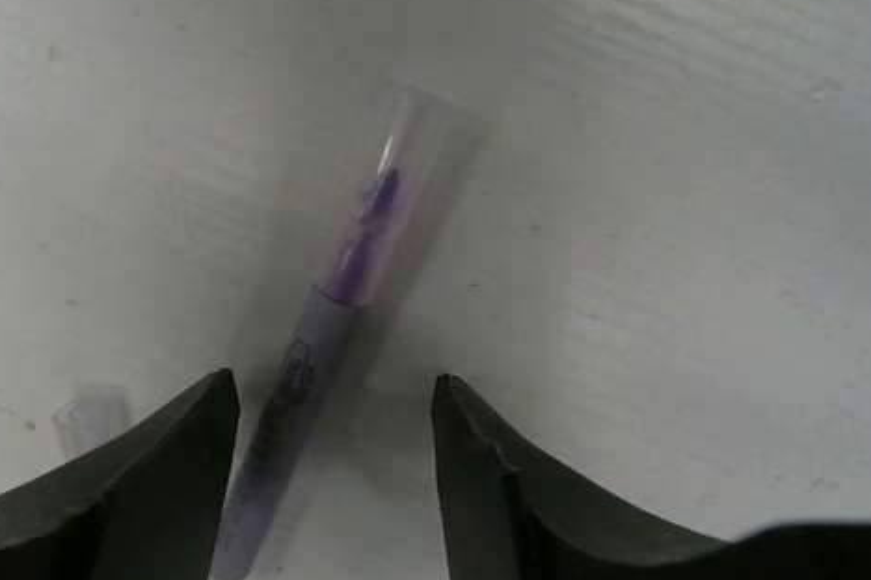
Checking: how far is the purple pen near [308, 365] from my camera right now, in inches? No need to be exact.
It's 6 inches away.
